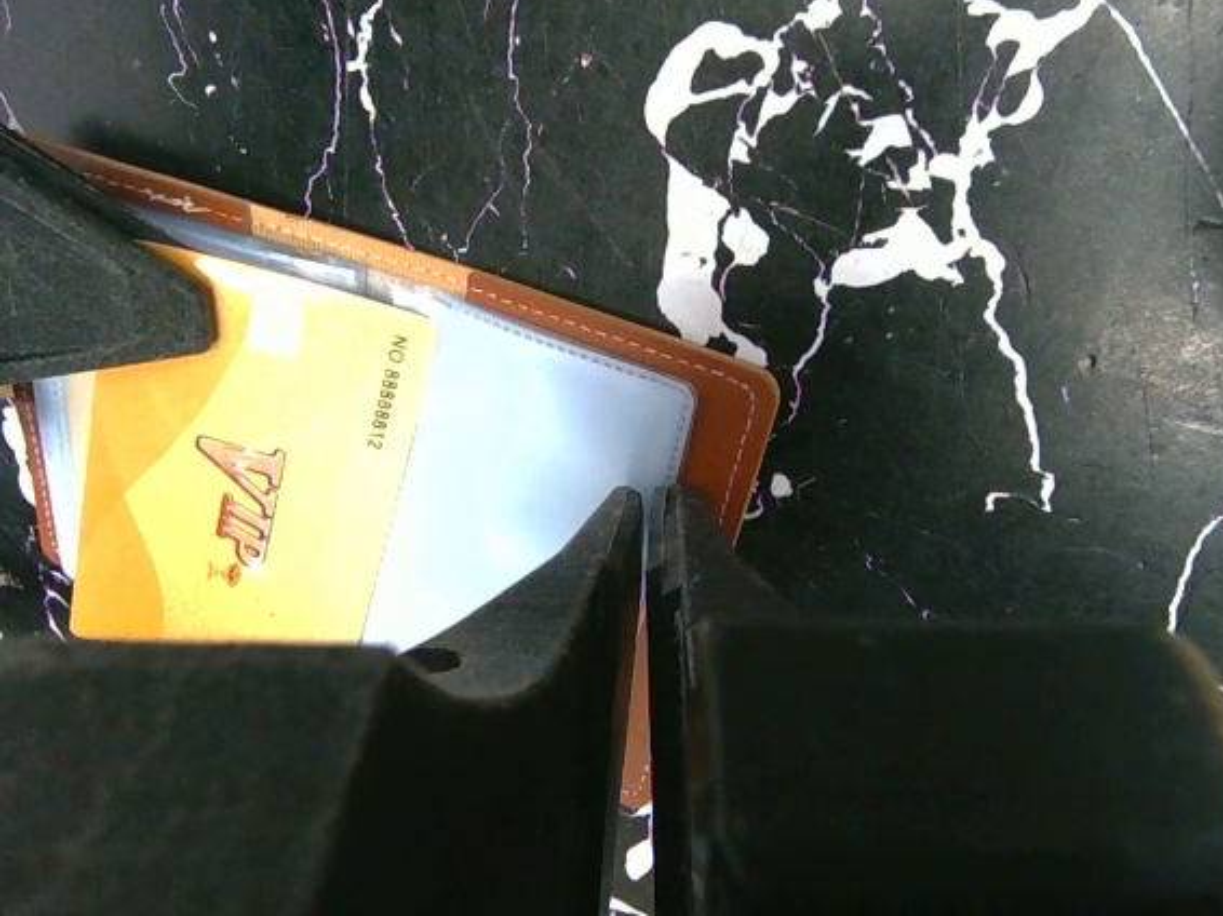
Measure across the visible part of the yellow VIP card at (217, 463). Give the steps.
Physical size ≈ 5.8 cm
Endpoints: (90, 432), (394, 508)
Apparent size = sqrt((394 - 90)^2 + (508 - 432)^2) = 313 px
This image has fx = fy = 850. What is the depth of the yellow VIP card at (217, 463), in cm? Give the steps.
Distance from the camera = focal length * physical size / apparent size = 850 * 5.8 / 313 = 15.8 cm
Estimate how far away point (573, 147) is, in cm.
13.4
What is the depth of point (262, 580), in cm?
17.3
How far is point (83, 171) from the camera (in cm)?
16.3
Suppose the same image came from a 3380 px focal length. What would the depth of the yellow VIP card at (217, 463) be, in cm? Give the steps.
Distance from the camera = focal length * physical size / apparent size = 3380 * 5.8 / 313 = 62.6 cm
